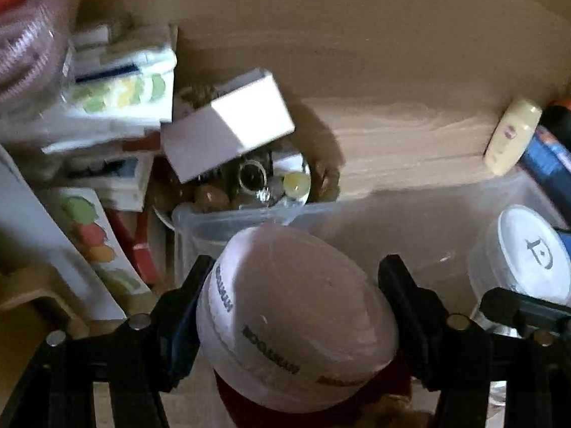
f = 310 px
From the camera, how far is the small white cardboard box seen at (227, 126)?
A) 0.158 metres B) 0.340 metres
A
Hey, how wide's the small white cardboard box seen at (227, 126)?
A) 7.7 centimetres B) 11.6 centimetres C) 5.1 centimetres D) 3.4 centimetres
D
